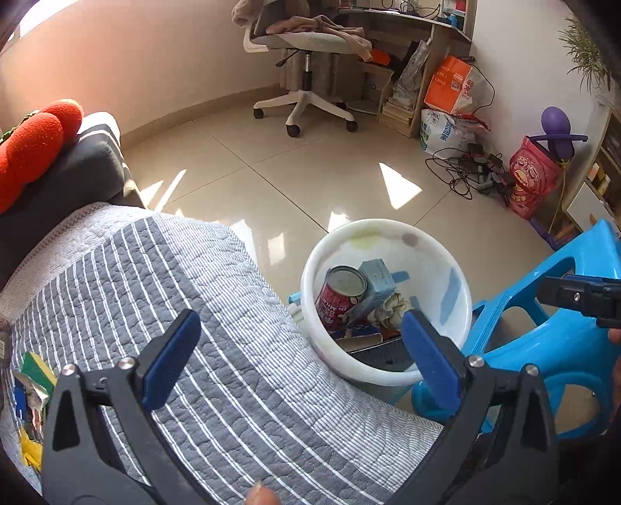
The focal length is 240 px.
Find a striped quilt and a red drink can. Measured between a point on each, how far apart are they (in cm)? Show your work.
Striped quilt: pixel (253, 409), depth ≈ 18.0 cm
Red drink can: pixel (344, 288), depth ≈ 24.8 cm
Offset across the image ≈ 13.9 cm
Depth offset = 24.8 - 18.0 = 6.8 cm
Straight-line distance = sqrt(offset across the image^2 + depth offset^2) = sqrt(13.9^2 + 6.8^2) = 15.5 cm
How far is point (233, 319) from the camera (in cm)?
23.4
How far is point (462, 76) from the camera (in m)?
0.722
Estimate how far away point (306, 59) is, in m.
0.959
